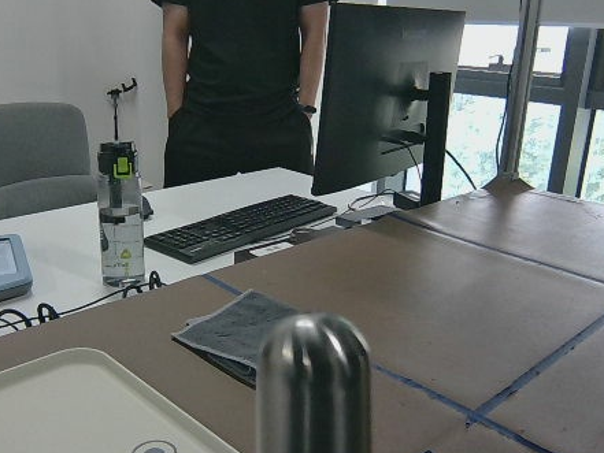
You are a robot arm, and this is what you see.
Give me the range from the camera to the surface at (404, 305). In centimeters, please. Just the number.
76.7
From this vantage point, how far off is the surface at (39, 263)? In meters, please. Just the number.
1.099
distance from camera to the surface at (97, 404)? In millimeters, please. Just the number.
544
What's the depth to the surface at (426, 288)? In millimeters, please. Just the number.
818
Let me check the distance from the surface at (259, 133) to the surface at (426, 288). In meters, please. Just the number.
1.183
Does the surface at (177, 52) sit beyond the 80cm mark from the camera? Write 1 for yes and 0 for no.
1
